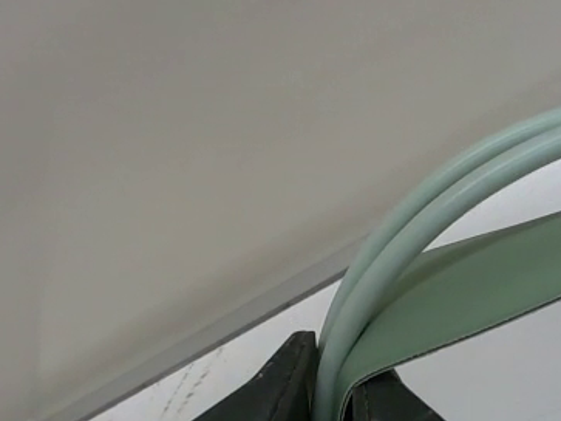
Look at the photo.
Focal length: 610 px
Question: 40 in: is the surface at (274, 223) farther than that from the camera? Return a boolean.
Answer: false

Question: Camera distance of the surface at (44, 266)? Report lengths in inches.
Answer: 20.4 in

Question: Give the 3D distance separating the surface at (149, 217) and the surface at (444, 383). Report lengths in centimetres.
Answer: 26.6 cm

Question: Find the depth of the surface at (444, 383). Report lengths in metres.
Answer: 0.444 m

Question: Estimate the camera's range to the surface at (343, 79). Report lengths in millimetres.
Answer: 437 mm

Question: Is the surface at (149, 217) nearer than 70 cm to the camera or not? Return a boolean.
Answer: true

